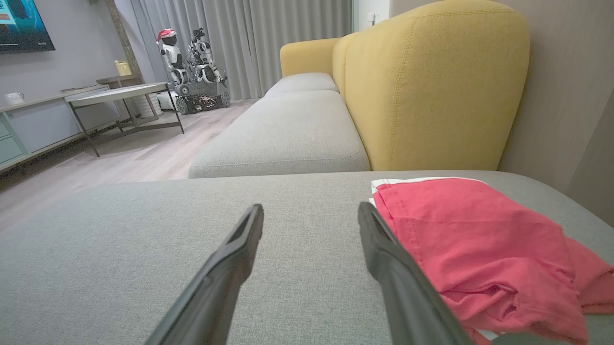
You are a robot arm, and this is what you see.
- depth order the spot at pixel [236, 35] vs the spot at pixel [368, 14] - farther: The spot at pixel [236, 35]
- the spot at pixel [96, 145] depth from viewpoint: 2.22 m
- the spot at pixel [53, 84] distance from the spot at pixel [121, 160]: 1.29 m
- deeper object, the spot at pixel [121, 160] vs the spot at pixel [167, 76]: The spot at pixel [167, 76]
